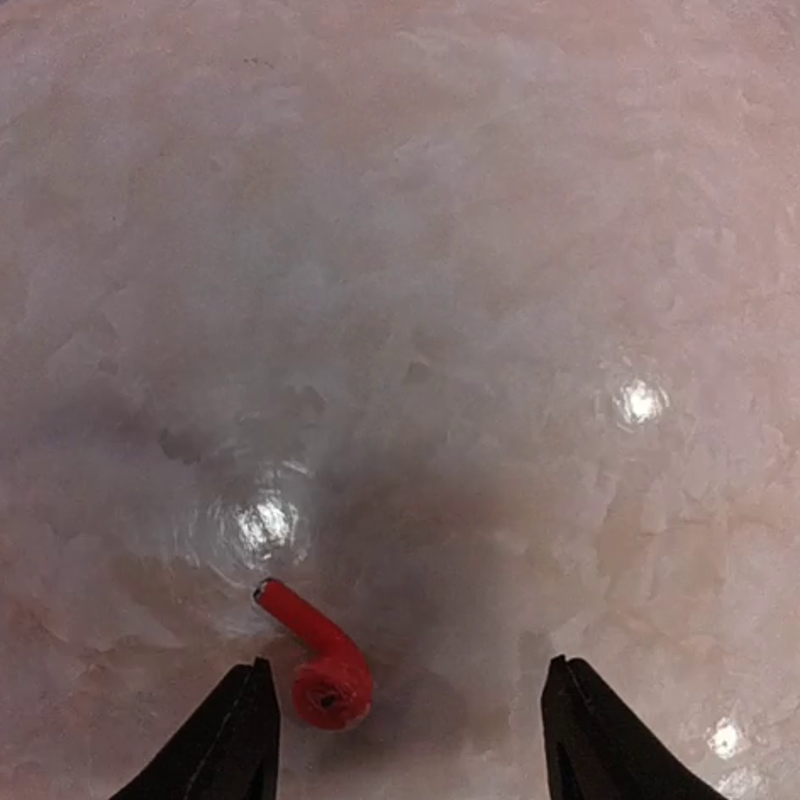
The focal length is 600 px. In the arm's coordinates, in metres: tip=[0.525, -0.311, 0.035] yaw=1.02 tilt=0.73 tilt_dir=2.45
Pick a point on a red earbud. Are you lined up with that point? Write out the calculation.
Red earbud: at (334, 682)
Where the gripper would land if lowered vertically: (395, 667)
Error right in the picture ≈ -0.013 m
Error up in the picture ≈ 0.000 m
Picture right, in the arm's axes = (cos(yaw), sin(yaw)) = (cos(1.02), sin(1.02)) = (0.523, 0.852)
Picture up, in the arm's axes = (-sin(yaw), cos(yaw)) = (-0.852, 0.523)
Move = error right × picture right + error up × picture up = -0.013 × (0.523, 0.852) + 0.000 × (-0.852, 0.523) = (-0.007, -0.011) m
Goal = tip + move = (0.525, -0.311) + (-0.007, -0.011) = (0.518, -0.322) m
Length of the move = √((-0.007)² + (-0.011)²) = 0.013 m
Lined up (within 0.02 m)? 0.013 < 0.02, so yes
